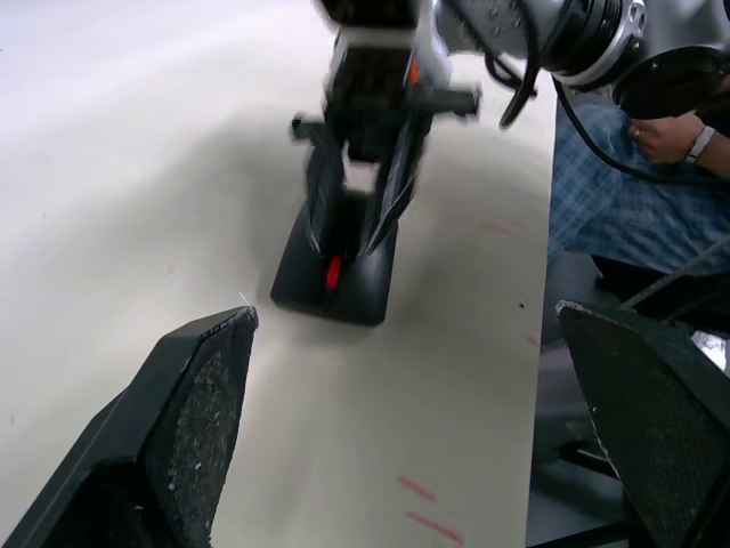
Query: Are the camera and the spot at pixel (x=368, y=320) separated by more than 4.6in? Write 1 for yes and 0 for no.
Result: 1
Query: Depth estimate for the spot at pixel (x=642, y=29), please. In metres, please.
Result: 0.272m
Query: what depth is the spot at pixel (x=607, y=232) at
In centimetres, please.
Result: 90.0cm
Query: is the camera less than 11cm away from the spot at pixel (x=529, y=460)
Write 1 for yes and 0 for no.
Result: 0
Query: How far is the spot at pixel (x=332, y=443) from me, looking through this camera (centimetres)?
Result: 18.0cm
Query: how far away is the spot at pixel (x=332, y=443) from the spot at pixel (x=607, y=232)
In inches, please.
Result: 35.0in
